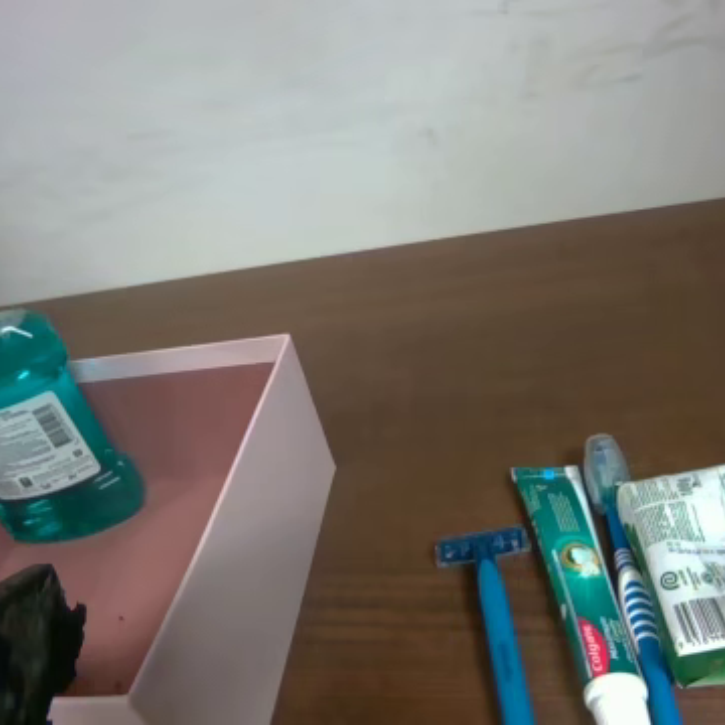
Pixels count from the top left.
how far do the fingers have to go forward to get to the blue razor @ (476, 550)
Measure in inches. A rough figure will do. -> roughly 6 in
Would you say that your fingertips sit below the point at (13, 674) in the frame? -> no
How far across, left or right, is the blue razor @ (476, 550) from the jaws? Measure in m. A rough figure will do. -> right: 0.04 m
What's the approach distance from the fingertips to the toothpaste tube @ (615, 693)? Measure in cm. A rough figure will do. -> roughly 8 cm
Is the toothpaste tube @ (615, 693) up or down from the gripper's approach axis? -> down
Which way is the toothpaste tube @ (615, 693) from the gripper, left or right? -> right
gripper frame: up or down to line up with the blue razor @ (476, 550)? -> down
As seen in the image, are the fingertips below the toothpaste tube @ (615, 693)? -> no
